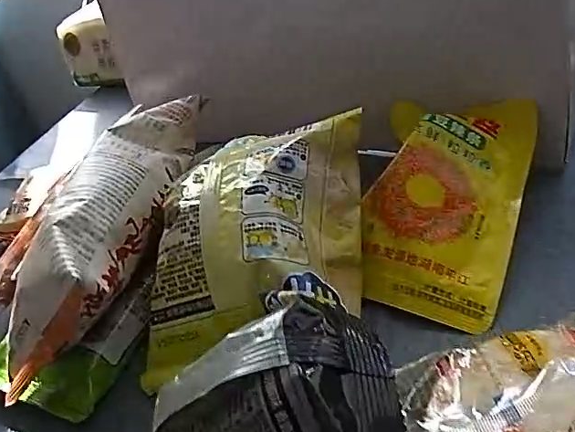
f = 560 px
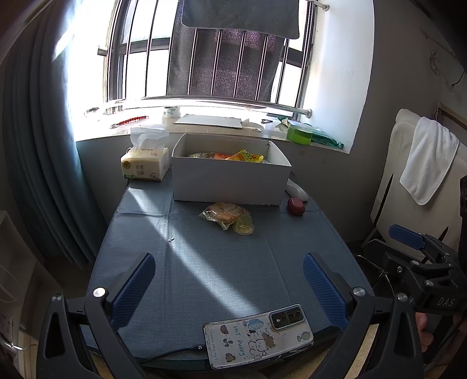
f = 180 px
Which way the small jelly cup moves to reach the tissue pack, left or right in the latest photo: left.
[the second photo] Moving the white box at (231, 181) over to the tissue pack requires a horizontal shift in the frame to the left.
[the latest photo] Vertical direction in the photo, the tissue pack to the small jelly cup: down.
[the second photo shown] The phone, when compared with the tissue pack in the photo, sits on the right.
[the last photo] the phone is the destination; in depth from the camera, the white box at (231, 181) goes closer
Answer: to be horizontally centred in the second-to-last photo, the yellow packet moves left.
